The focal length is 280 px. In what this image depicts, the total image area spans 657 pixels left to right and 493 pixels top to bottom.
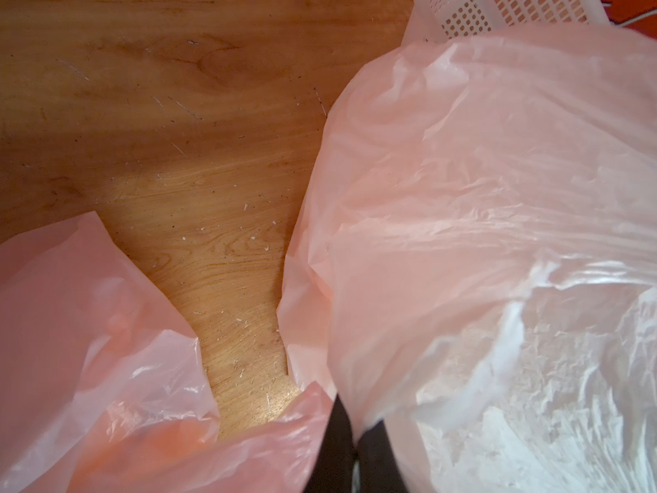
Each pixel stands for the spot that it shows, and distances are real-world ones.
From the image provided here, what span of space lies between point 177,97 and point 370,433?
32.2 centimetres

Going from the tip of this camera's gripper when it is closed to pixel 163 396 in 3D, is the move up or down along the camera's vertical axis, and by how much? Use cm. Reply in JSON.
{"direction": "down", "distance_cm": 6.2}

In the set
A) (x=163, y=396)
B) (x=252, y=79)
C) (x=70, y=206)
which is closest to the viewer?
(x=163, y=396)

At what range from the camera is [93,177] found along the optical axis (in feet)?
0.878

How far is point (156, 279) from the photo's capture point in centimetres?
28.1

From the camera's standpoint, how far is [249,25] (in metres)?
0.302

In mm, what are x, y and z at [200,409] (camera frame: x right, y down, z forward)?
(-109, 132, 256)

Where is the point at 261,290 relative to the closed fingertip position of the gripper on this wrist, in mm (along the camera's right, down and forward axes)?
(-80, -4, 212)

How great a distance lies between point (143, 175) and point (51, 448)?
0.211m

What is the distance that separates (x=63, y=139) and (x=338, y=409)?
32.2 centimetres

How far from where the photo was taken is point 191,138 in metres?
0.288

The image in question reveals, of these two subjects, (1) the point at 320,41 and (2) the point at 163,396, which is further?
(1) the point at 320,41

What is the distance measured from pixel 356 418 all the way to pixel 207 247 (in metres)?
0.252

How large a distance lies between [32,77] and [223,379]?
29.9cm

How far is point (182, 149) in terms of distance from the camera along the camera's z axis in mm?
286

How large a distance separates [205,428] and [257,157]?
0.806ft

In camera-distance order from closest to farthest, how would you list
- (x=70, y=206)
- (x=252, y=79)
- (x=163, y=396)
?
(x=163, y=396) < (x=70, y=206) < (x=252, y=79)

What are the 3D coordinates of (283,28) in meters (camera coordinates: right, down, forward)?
(-0.049, -0.231, 0.312)

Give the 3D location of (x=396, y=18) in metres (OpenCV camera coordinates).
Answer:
(0.092, -0.285, 0.352)

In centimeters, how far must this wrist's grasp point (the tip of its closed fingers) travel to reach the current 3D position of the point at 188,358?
18.2

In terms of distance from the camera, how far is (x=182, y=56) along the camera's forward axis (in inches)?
11.24

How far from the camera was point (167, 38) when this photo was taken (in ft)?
0.925

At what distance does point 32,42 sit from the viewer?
0.840 ft

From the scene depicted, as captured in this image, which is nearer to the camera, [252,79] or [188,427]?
[188,427]

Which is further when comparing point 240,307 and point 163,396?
point 240,307

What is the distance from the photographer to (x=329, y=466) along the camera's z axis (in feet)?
0.208
